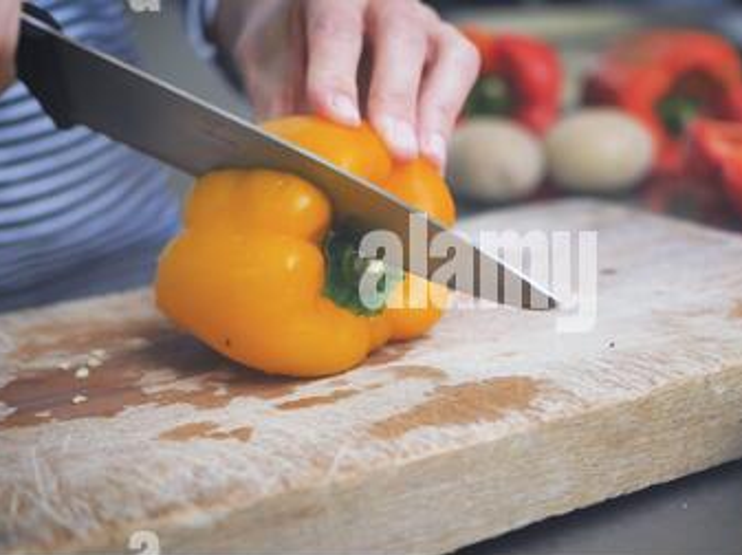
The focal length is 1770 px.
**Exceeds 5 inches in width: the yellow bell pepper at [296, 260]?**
no

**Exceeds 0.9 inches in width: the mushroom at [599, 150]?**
yes

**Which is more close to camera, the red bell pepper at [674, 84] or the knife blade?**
the knife blade

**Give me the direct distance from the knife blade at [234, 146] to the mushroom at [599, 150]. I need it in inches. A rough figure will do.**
12 inches

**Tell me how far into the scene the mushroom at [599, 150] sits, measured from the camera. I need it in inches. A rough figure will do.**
31 inches

